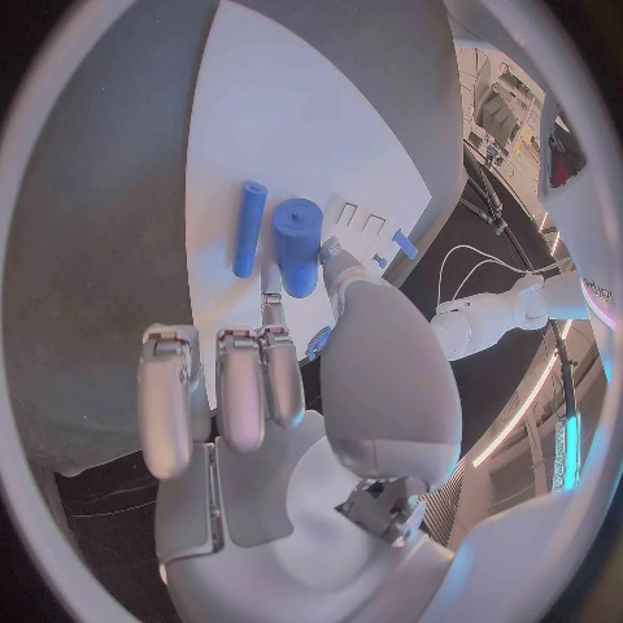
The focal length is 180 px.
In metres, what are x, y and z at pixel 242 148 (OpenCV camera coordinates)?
(-0.032, -0.066, 0.072)

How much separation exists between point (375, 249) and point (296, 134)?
204mm

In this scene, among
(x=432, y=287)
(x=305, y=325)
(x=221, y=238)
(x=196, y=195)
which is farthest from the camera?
(x=432, y=287)

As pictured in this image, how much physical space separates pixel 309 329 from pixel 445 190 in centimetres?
42.3

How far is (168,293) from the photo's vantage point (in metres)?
0.101

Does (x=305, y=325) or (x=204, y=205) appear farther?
(x=305, y=325)

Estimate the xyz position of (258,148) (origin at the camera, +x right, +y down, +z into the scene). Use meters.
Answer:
(-0.025, -0.070, 0.077)

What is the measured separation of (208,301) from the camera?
0.126 m

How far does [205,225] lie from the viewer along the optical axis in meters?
0.087

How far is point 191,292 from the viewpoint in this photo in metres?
0.109

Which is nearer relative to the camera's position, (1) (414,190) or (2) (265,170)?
(2) (265,170)

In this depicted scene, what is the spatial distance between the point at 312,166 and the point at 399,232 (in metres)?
0.205

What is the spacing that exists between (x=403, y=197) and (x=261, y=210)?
0.213 meters

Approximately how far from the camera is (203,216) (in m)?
0.083

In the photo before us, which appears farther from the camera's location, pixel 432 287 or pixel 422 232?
pixel 432 287

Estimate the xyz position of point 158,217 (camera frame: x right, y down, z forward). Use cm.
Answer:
(-7.8, -4.0, 6.9)

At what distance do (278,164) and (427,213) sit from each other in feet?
1.270

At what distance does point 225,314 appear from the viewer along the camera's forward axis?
0.487 ft

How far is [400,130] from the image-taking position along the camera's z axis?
4.81 inches

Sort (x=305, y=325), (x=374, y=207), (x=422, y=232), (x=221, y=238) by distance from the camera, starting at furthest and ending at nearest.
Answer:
(x=422, y=232)
(x=305, y=325)
(x=374, y=207)
(x=221, y=238)

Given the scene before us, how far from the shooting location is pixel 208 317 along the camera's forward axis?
13.6 cm

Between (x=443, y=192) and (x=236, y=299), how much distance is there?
0.472m

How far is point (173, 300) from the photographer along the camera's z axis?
0.351 feet
